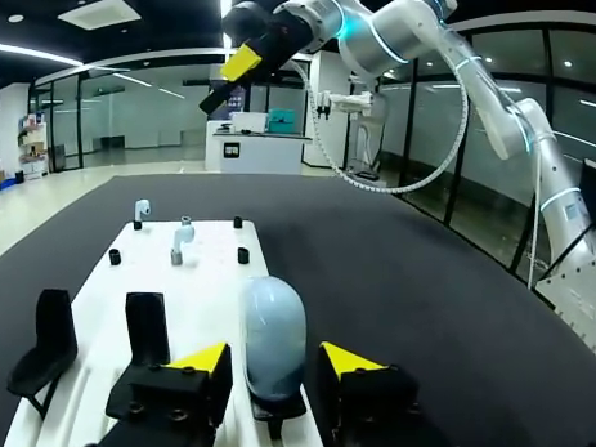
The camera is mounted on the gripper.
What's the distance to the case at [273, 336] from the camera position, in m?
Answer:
0.09
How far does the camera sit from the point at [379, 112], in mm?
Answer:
3044
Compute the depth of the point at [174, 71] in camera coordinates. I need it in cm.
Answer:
400
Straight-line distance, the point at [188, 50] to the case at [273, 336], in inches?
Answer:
208
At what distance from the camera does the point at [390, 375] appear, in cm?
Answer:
8
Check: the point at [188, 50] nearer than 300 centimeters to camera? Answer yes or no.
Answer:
no
